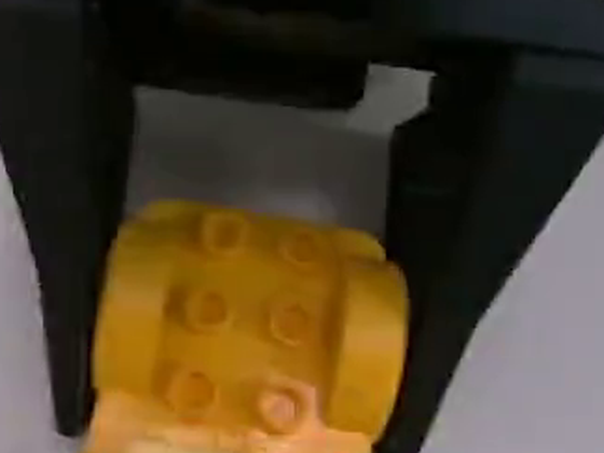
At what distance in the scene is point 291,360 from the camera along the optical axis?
13.5cm

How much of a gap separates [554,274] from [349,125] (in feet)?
0.202

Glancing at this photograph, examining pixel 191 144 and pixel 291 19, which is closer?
pixel 291 19

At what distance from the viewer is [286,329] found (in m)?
0.136

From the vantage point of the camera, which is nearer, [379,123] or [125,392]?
[125,392]

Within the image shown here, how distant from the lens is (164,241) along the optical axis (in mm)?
135

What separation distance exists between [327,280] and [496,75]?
0.155 ft

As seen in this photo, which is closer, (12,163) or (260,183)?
(12,163)

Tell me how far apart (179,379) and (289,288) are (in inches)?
1.07

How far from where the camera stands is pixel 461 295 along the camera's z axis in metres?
0.127

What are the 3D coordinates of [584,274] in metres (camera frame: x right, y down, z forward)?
(0.067, 0.012, 0.182)

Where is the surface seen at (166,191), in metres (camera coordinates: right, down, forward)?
(-0.033, -0.008, 0.173)

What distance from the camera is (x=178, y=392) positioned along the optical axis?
0.423 feet

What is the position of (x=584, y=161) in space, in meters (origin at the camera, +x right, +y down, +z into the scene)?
(0.044, -0.010, 0.120)

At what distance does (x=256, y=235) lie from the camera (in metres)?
0.142

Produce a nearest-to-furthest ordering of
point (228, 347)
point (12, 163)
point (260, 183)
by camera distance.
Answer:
point (12, 163), point (228, 347), point (260, 183)

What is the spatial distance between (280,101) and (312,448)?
0.075 meters

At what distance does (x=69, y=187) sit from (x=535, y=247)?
116 millimetres

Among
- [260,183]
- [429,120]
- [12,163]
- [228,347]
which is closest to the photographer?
[12,163]

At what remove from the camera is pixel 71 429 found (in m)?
0.136

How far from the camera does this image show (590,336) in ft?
0.574

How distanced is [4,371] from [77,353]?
0.102 feet

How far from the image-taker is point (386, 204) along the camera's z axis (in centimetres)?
17.4
